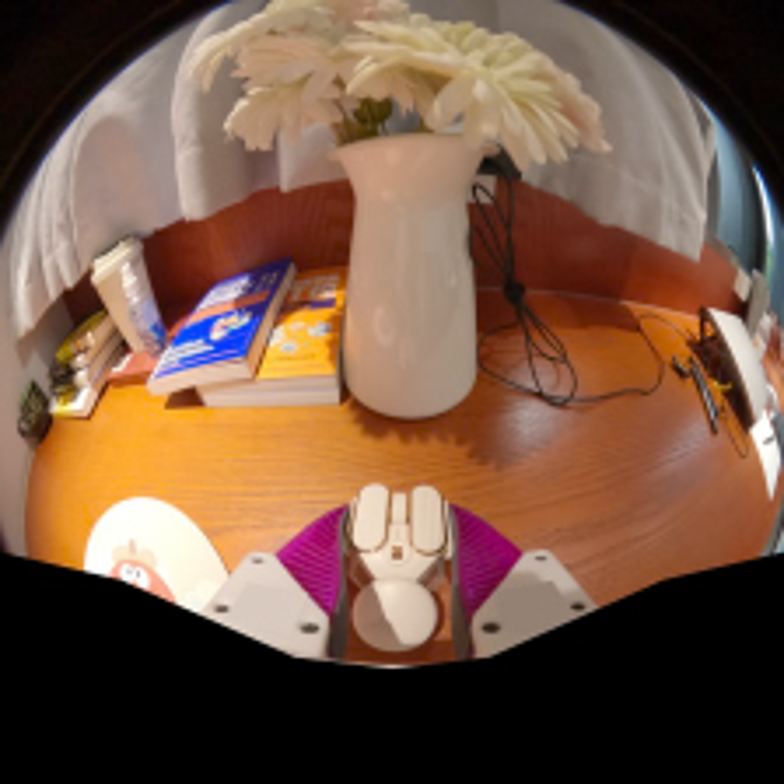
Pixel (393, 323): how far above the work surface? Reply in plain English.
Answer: Its height is 9.1 centimeters.
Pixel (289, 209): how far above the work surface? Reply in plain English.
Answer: It's 13.6 centimeters up.
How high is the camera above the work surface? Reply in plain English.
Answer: It's 21.5 centimeters up.
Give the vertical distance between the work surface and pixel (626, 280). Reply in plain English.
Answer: It's 4.6 centimeters up.
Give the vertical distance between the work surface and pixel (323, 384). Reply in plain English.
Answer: Its height is 2.7 centimeters.
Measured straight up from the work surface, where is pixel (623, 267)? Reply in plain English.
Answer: It's 6.9 centimeters up.
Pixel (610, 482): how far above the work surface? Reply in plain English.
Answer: Its height is 0.0 centimeters.
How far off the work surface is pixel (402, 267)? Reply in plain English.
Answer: Its height is 13.1 centimeters.
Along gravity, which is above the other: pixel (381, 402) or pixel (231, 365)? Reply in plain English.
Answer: Pixel (231, 365) is higher.
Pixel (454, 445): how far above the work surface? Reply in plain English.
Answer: It's 0.0 centimeters up.
